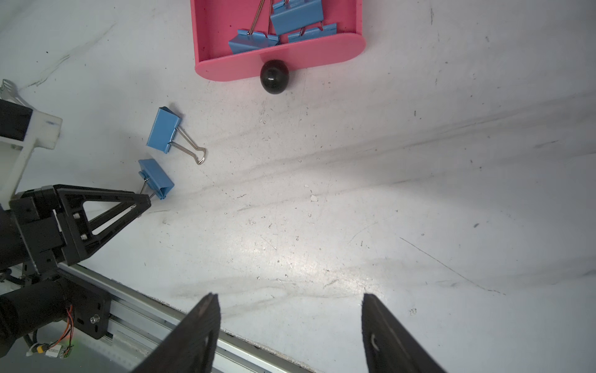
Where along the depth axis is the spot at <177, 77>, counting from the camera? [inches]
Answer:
11 inches.
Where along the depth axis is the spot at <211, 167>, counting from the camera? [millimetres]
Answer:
It's about 266 millimetres away.
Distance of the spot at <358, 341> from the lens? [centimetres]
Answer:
Close to 22 centimetres.
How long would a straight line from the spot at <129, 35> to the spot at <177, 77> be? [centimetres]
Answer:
Estimated: 10 centimetres.
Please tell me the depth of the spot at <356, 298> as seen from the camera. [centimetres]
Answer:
About 22 centimetres.
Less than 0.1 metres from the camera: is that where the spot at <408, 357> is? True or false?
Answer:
True
